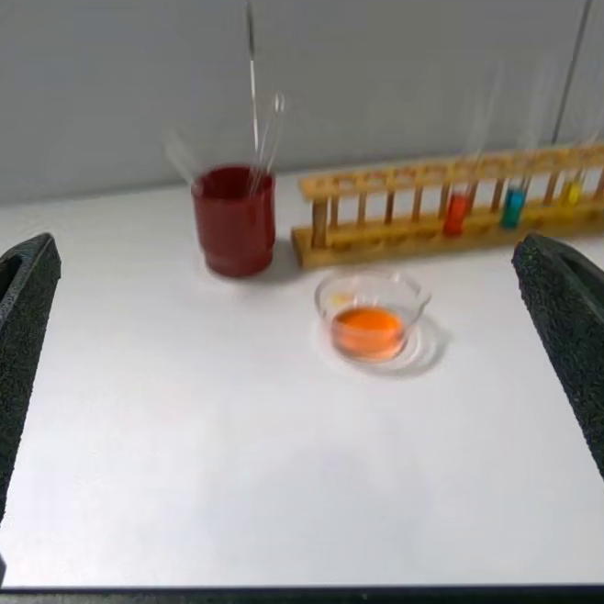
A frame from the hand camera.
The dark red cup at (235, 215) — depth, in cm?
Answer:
54.1
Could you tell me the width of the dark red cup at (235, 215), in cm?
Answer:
7.3
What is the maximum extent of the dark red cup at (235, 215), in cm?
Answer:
11.2
